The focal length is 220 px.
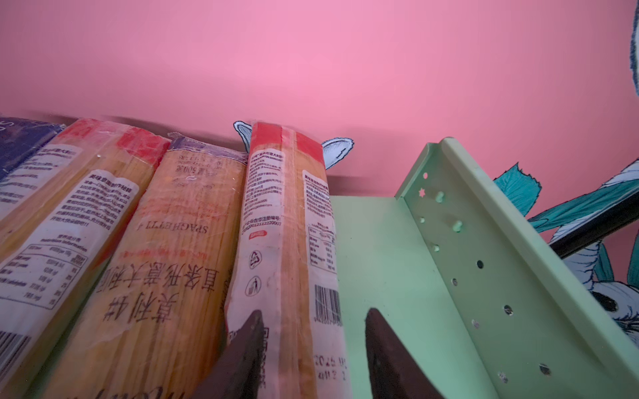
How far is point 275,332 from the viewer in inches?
4.36

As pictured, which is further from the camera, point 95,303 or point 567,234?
point 567,234

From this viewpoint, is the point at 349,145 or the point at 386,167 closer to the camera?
the point at 349,145

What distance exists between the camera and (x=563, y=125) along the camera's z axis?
1.081 ft

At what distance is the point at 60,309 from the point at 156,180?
92 millimetres

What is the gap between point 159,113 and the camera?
275 millimetres

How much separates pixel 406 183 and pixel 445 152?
0.193 feet

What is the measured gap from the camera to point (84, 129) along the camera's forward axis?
0.645 feet

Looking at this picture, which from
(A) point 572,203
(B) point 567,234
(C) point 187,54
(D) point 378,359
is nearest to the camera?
(D) point 378,359

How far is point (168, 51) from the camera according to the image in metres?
0.233

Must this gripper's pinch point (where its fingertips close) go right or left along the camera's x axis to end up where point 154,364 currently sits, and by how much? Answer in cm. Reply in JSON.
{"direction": "left", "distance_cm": 7.5}

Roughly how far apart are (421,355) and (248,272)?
132mm

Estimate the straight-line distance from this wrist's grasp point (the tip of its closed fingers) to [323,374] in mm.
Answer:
35

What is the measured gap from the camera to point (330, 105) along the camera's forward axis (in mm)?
288

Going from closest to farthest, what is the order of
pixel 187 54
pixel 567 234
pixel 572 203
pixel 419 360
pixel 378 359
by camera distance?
pixel 378 359 → pixel 419 360 → pixel 187 54 → pixel 572 203 → pixel 567 234

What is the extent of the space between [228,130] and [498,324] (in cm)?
32.2

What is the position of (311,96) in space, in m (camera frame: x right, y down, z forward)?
(-0.002, -0.112, 0.278)

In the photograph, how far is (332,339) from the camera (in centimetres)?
12.5

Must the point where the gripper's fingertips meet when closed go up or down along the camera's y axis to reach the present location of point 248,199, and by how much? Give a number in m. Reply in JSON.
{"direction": "up", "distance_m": 0.046}

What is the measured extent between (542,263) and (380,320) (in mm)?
105

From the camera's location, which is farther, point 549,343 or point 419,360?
point 419,360

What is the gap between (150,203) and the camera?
0.546ft

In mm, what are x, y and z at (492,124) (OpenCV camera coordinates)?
(258, -92, 322)

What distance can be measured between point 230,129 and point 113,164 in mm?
138

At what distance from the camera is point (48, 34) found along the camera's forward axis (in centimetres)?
21.4

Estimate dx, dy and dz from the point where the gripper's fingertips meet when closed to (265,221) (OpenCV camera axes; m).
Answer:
(-0.033, -0.032, 0.063)

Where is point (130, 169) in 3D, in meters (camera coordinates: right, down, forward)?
(-0.154, -0.018, 0.190)
